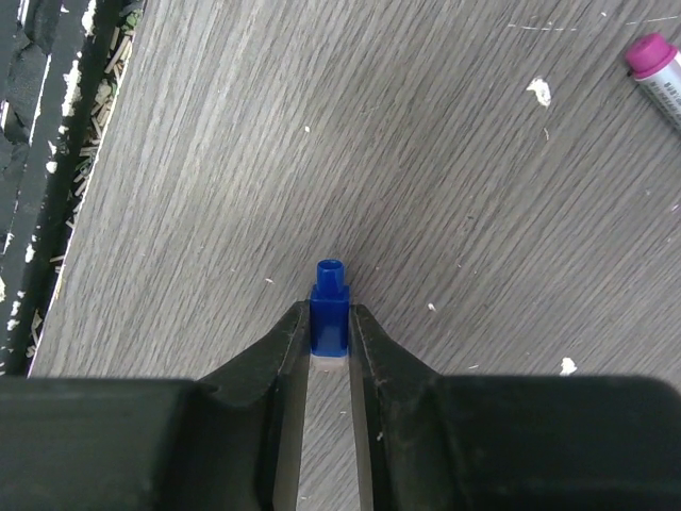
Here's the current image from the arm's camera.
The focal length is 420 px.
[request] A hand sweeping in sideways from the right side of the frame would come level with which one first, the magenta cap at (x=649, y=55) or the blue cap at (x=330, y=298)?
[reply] The magenta cap.
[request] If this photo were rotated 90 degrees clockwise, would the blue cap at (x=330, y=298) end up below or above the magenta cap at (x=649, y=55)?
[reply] Above.
